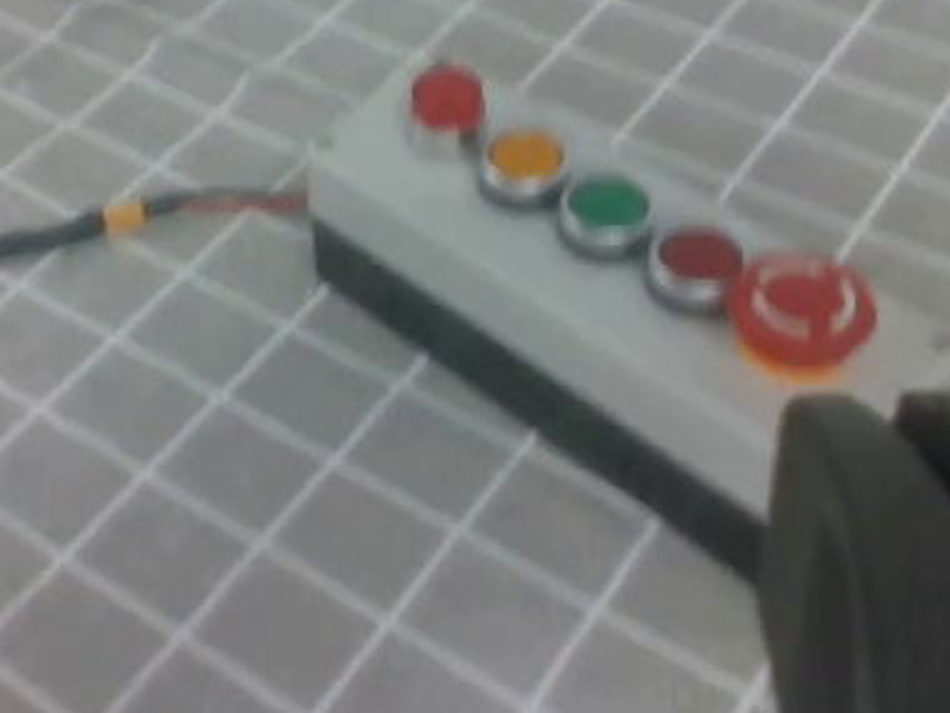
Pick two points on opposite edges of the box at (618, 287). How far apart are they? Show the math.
Physical size: about 9.1 cm
Opposite edges: (525, 421), (689, 187)
Size in the image = sqrt((689 - 525)^2 + (421 - 187)^2) = 286 px
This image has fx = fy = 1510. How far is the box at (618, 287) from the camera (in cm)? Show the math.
Distance = focal length * physical size / size in the image = 1510 * 9.1 / 286 = 48.0 cm
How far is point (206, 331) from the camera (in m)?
0.533
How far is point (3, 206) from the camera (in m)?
0.587
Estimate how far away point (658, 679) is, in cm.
42.9
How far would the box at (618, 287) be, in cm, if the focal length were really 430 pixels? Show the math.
Distance = focal length * physical size / size in the image = 430 * 9.1 / 286 = 13.7 cm
